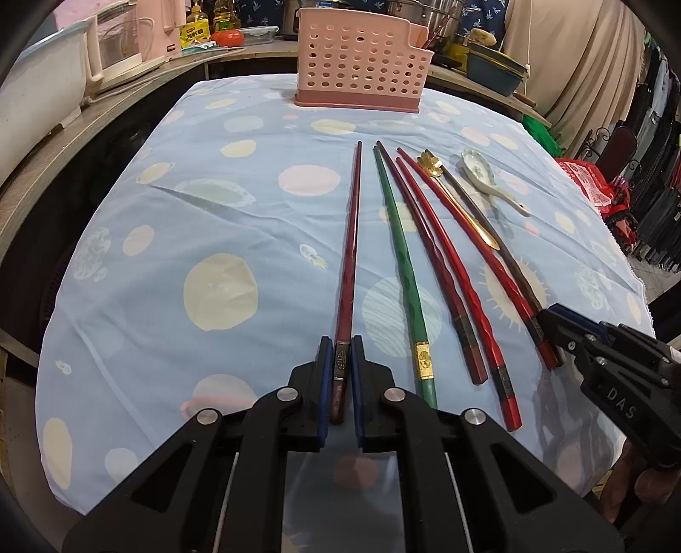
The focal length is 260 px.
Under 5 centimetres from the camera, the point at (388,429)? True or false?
false
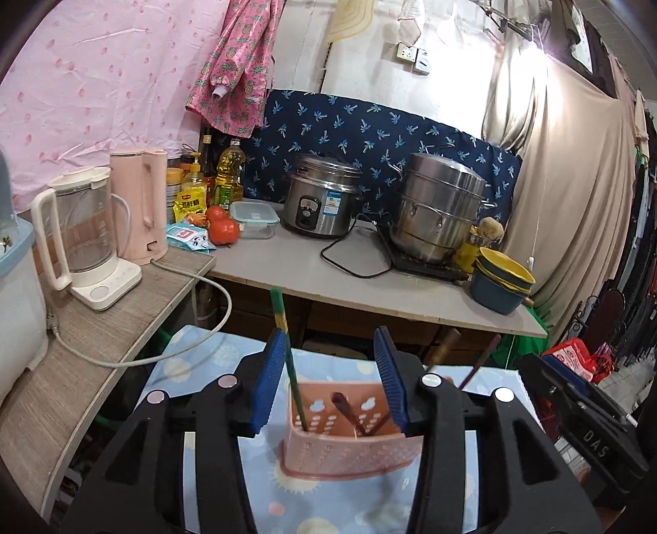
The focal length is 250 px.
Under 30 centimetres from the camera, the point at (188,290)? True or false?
false
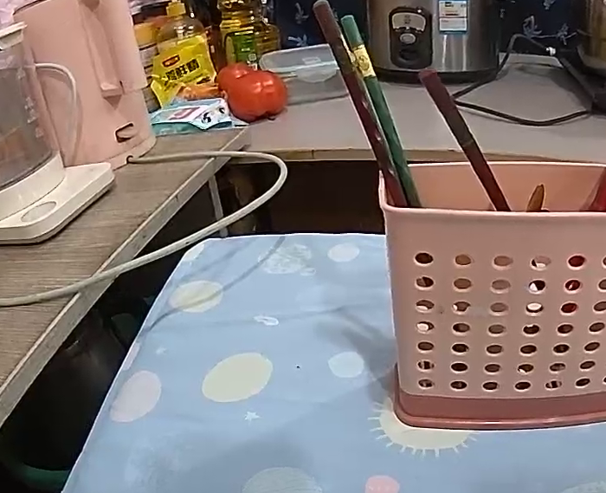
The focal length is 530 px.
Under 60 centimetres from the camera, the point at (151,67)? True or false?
false
